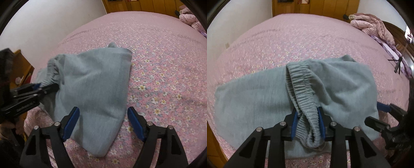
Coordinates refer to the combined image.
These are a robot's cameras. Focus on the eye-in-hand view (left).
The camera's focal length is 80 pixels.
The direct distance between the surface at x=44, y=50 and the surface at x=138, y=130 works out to 1.696m.
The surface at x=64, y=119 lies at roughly 0.078m from the camera.
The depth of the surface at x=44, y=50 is 1.085m.
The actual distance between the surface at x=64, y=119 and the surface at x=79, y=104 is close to 0.043m.
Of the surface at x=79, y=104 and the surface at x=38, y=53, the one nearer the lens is the surface at x=79, y=104.
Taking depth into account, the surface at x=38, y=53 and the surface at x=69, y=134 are 1.592m apart.
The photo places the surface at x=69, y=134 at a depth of 0.068m.
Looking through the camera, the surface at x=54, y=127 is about 0.062m away.
